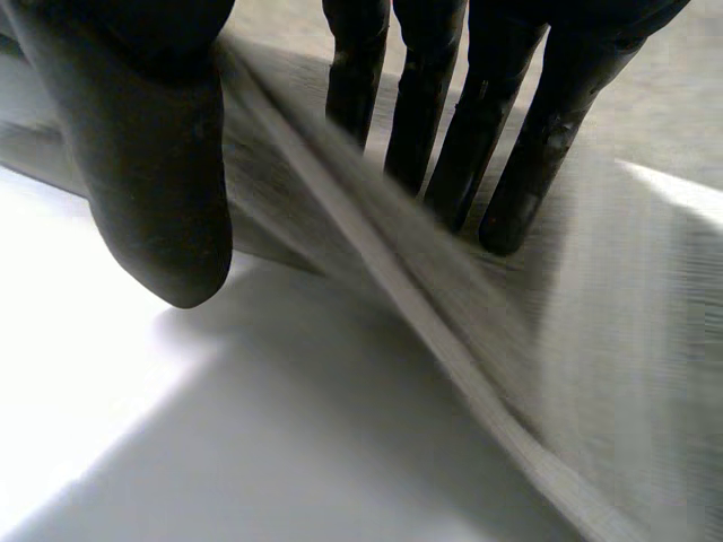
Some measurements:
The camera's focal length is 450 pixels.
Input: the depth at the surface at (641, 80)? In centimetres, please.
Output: 52.0
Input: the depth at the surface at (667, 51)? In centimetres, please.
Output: 50.0
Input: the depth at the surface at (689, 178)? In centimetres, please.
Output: 53.8
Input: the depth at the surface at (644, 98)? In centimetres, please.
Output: 52.5
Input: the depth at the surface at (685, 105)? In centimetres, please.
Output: 51.3
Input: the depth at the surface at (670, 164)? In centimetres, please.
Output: 54.0
